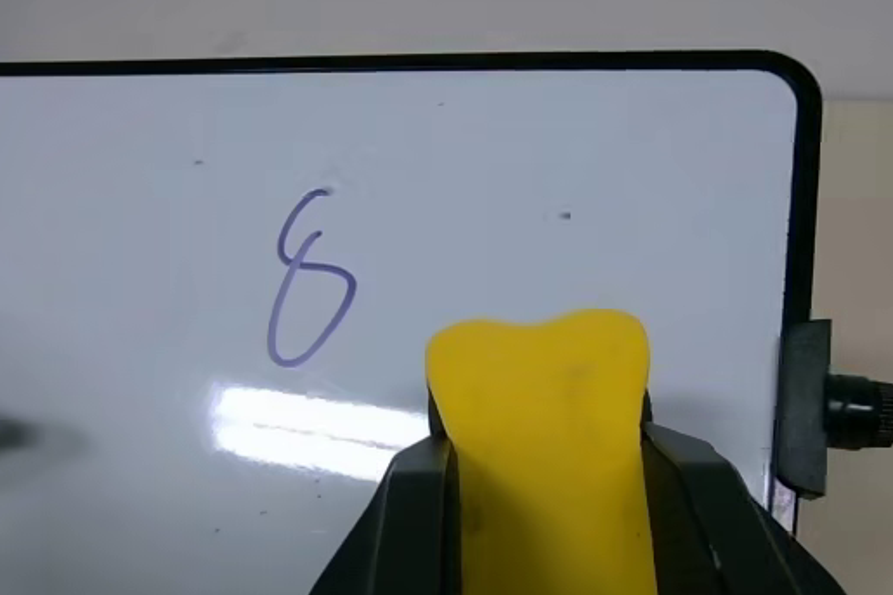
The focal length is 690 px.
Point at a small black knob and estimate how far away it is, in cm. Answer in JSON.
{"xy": [862, 408], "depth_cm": 11.1}
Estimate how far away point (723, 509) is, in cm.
7.4
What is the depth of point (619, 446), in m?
0.10
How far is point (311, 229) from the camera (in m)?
0.15
